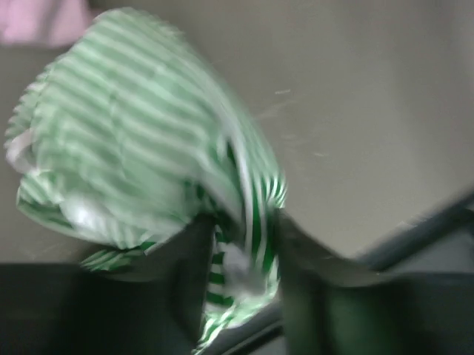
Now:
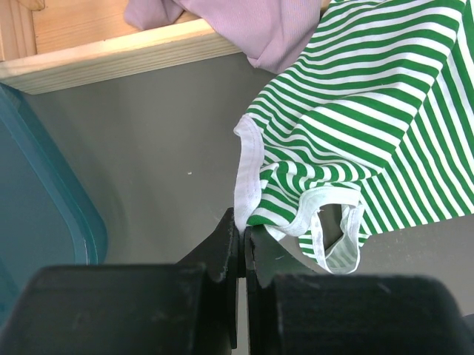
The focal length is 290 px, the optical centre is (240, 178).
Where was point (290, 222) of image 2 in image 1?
moved
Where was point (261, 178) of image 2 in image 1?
moved
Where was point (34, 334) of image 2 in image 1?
on the gripper
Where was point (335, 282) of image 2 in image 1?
on the gripper
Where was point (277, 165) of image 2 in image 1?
moved
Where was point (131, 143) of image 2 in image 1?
out of view
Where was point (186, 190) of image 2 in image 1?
out of view
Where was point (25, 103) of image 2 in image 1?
out of view
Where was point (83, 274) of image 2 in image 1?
on the gripper
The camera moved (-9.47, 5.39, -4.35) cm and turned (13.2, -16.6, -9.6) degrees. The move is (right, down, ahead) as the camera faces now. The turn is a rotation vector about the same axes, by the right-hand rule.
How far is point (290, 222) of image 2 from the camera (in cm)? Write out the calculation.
Same point in image 1: it moved, so can't triangulate
Depth ≈ 13.3 cm
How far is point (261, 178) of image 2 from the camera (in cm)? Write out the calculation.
Same point in image 1: it moved, so can't triangulate
Depth ≈ 13.6 cm
